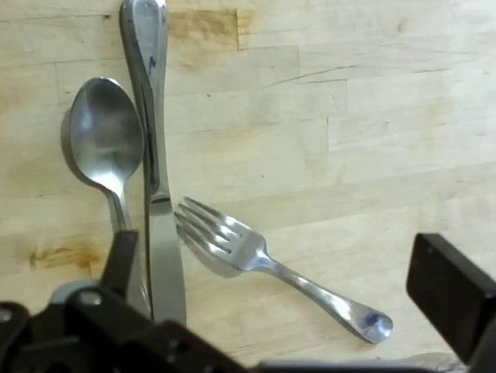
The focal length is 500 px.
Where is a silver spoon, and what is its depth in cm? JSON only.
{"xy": [105, 129], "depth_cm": 27.8}
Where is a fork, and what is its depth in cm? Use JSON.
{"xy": [227, 239], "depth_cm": 32.7}
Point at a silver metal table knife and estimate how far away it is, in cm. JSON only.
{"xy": [141, 14], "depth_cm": 28.0}
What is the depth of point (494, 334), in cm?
9.5
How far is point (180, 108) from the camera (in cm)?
30.4
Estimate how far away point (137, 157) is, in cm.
29.6
